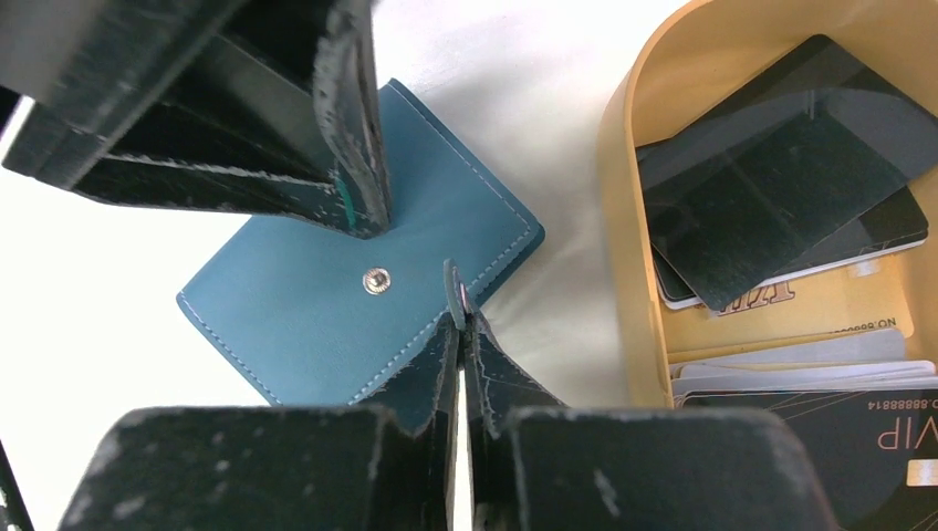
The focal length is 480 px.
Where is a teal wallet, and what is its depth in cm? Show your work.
Pixel: (314, 303)
Opposite edges: (247, 379), (473, 155)
Apparent span = √((473 − 247)² + (379 − 155)²) = 318 px
Physical span ≈ 10.4 cm
Depth = focal length × physical span ÷ apparent span = 480 × 10.4 ÷ 318 = 15.7 cm
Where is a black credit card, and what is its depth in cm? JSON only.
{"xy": [864, 430], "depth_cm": 14.4}
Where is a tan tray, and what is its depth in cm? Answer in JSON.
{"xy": [721, 39], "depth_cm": 15.0}
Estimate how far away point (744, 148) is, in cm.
15.1
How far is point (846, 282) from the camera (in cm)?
15.7
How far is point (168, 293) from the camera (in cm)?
17.5
